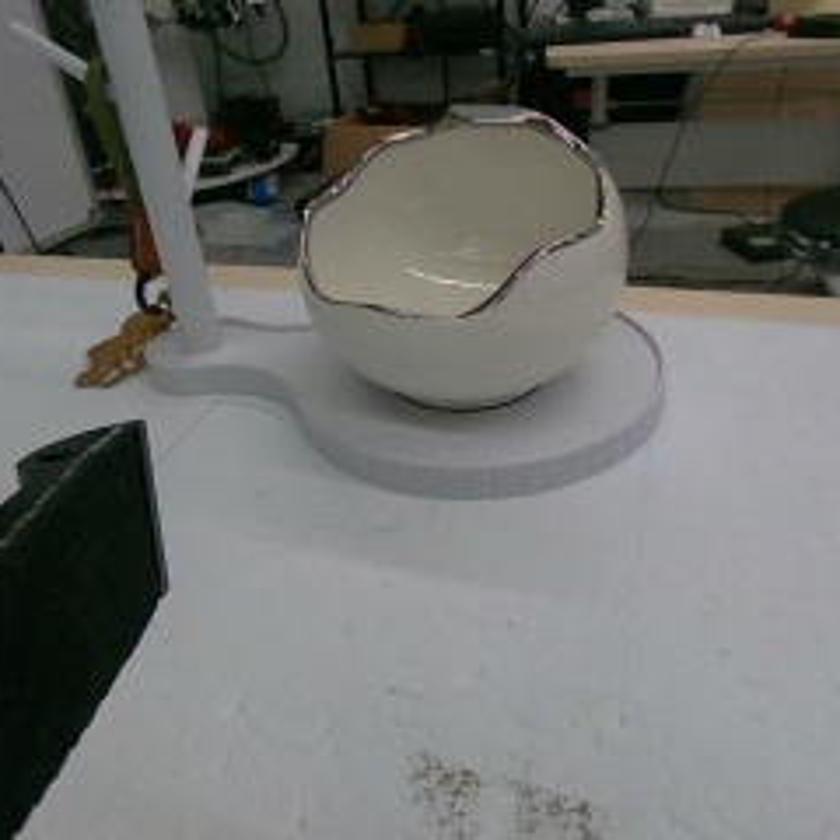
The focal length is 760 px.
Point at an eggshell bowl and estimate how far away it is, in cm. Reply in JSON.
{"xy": [467, 236], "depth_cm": 33.9}
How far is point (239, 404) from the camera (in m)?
0.362
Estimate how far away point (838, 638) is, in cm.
22.2
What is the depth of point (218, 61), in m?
3.015
